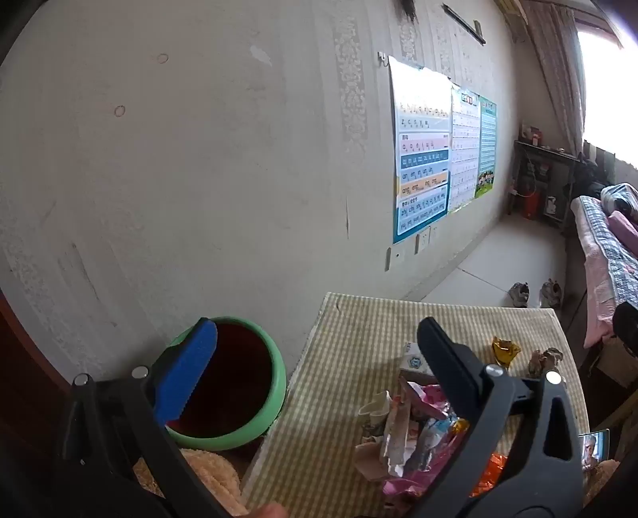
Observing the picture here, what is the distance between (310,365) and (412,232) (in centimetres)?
64.0

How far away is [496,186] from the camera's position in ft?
4.569

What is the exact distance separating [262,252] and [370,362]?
305 millimetres

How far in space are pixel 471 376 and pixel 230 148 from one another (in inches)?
17.43

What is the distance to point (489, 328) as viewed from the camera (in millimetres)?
366

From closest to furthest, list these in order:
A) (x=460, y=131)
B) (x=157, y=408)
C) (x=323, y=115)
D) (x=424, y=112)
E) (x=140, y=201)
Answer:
(x=157, y=408), (x=140, y=201), (x=323, y=115), (x=424, y=112), (x=460, y=131)

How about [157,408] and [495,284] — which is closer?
[157,408]

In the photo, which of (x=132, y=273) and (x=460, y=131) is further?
(x=460, y=131)

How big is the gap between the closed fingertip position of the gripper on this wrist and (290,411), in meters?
0.249

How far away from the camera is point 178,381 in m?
0.070

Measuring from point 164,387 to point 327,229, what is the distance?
54.3 cm

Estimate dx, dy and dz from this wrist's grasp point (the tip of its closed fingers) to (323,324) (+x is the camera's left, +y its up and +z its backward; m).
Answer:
(-0.012, -0.101, -0.308)

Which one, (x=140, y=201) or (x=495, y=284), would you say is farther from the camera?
(x=495, y=284)

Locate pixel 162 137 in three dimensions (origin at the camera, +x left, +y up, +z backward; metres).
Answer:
(0.250, 0.183, -0.307)

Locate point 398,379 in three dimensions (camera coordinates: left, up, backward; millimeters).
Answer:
(-123, -194, -320)

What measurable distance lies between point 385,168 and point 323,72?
31.5 centimetres

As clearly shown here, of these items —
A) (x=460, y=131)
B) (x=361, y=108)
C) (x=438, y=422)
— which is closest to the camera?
(x=438, y=422)

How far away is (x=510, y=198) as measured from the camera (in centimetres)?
176.6

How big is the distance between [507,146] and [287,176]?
192.4 cm

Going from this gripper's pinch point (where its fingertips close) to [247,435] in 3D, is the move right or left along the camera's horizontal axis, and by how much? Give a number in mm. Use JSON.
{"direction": "left", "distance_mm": 89}

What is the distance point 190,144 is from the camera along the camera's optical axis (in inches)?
13.42

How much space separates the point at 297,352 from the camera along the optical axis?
699mm

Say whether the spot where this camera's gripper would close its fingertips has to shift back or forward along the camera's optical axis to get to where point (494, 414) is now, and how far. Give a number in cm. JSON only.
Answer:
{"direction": "back", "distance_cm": 8.7}

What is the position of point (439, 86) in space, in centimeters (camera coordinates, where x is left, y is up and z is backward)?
(-43.8, 58.8, -65.1)

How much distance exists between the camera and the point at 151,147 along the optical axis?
0.994 feet

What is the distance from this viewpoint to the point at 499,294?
102.0cm

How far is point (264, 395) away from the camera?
1.437ft
